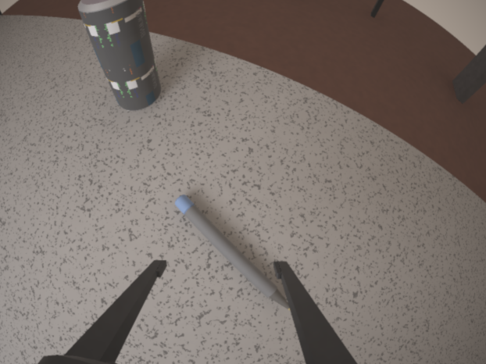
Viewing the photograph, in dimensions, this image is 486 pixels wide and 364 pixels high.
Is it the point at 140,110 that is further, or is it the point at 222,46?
the point at 222,46

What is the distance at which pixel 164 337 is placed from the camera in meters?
0.167

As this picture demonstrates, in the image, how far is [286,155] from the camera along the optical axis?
0.241m

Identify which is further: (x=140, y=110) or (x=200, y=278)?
(x=140, y=110)

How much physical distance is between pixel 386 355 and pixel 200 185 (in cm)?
25.8

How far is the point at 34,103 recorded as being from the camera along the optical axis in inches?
9.25

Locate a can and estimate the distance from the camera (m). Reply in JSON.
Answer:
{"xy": [123, 47], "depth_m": 0.161}

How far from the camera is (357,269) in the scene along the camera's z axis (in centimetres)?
20.5

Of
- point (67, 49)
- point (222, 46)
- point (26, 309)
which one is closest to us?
point (26, 309)

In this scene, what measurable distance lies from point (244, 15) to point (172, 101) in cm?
187.4

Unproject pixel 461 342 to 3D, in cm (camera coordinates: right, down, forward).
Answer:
(28.9, 21.1, 17.6)

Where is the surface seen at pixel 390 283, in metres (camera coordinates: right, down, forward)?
(0.150, 0.104, 0.202)

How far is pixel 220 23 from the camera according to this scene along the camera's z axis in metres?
1.568

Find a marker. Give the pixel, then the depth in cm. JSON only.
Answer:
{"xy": [229, 251], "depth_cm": 18.9}

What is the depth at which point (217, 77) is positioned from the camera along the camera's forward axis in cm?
27.0

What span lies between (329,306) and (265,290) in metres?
0.066

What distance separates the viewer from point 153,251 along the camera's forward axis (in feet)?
0.635

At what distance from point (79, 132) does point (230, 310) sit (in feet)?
0.790

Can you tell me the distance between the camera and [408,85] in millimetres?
1592
